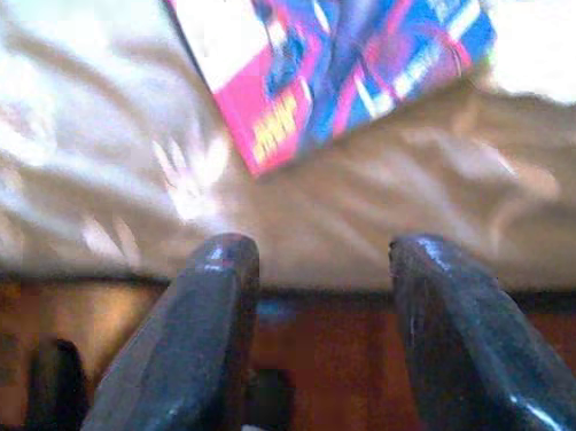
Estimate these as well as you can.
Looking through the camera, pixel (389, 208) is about 10.7 inches away.
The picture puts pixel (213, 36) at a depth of 10.3 inches.
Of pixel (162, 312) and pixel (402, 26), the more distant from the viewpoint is pixel (402, 26).
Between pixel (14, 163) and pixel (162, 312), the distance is 10.1 inches.
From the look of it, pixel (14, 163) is 10.9 inches from the camera.
